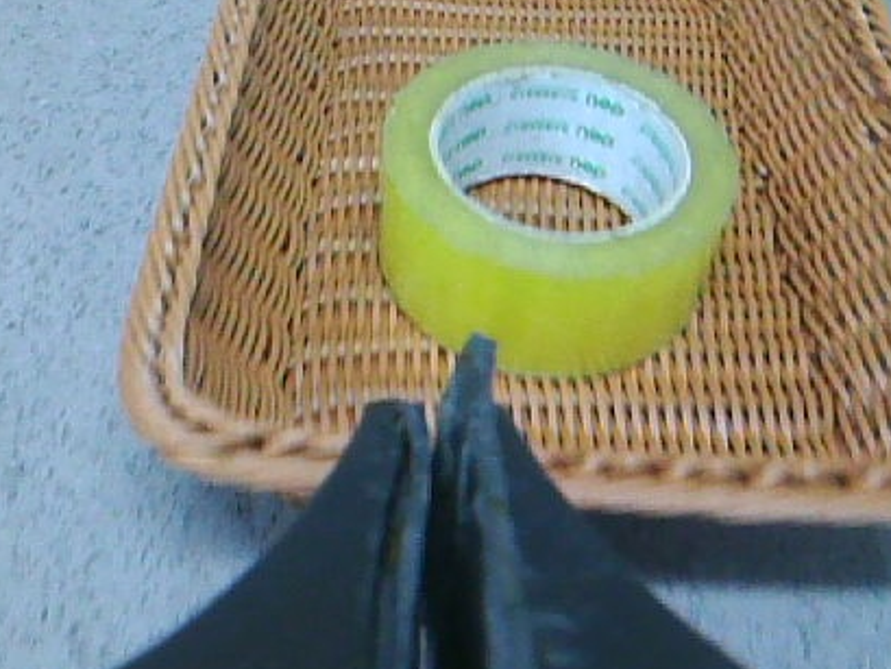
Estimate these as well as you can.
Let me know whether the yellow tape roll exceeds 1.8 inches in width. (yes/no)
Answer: yes
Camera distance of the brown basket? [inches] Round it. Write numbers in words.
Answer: thirteen inches
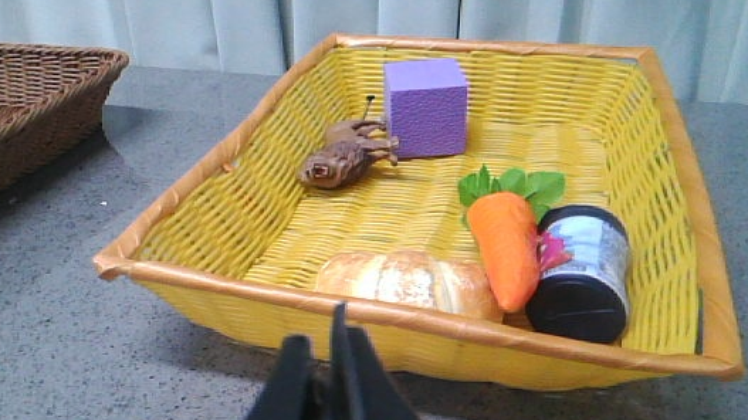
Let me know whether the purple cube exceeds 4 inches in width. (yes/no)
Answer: no
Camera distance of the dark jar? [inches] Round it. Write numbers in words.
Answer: fourteen inches
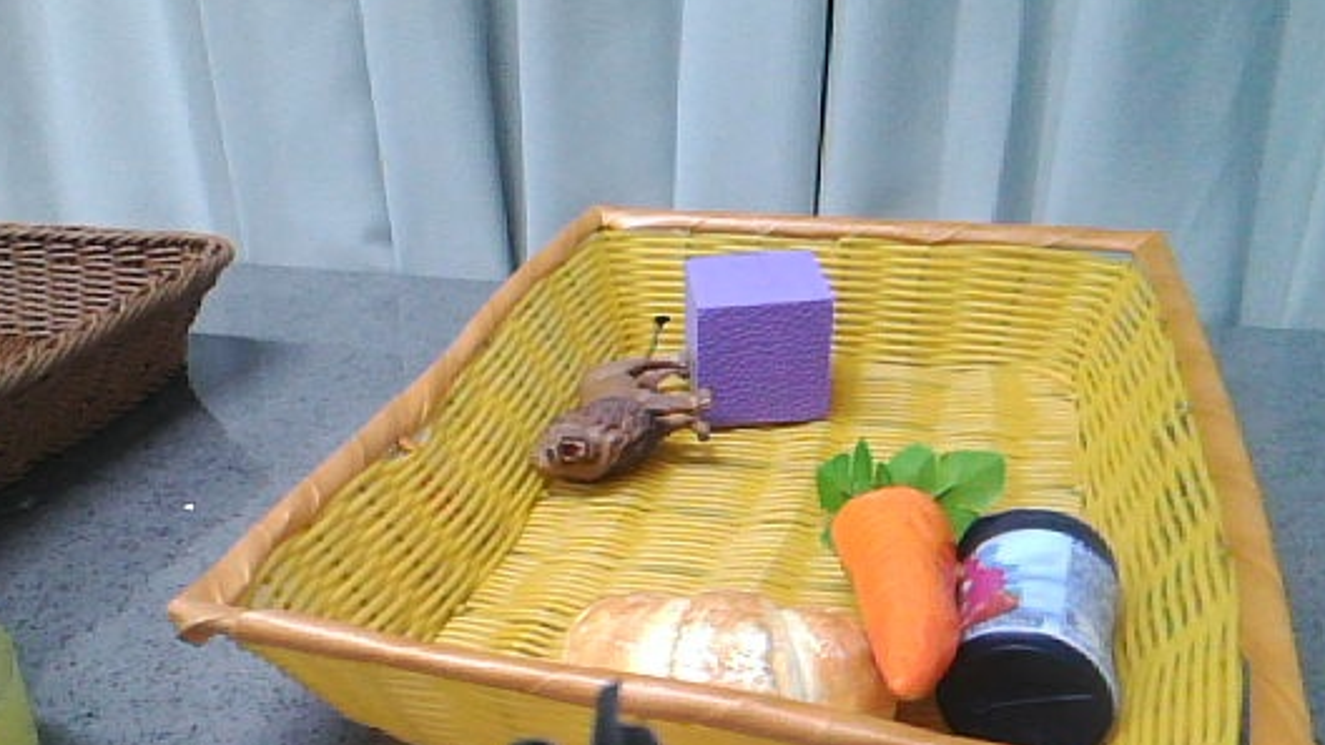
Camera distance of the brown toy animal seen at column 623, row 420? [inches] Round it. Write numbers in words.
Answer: twenty inches
